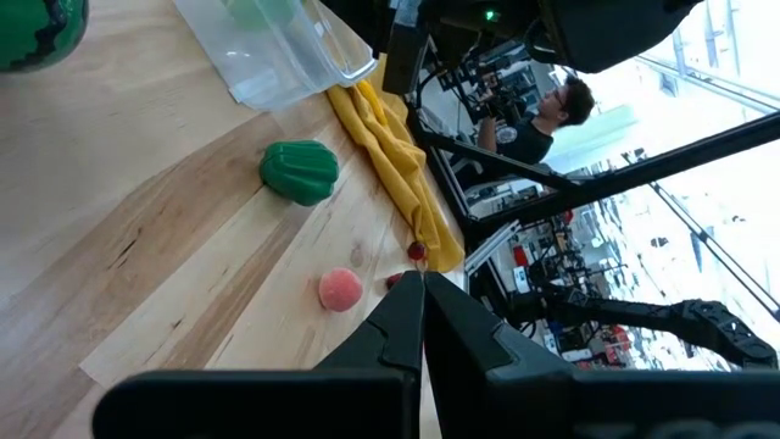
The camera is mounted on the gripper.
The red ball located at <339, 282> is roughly 3cm across.
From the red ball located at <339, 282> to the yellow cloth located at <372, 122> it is 26cm.
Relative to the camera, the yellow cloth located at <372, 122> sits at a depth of 49cm.
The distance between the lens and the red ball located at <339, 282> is 30cm.
